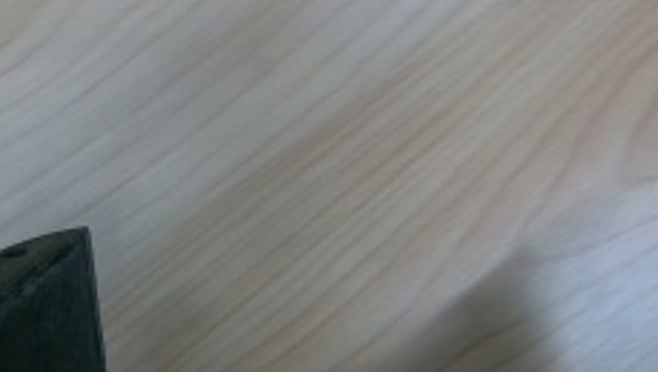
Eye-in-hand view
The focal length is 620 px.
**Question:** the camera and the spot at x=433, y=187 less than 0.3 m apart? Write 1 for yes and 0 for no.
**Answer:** 1

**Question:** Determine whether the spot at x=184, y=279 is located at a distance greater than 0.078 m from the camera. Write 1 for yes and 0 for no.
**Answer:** 1

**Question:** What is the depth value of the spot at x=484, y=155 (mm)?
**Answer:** 126 mm

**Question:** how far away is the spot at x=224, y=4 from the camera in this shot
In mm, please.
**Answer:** 129 mm

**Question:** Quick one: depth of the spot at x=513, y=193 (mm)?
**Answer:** 125 mm

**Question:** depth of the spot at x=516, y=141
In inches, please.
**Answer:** 5.0 in

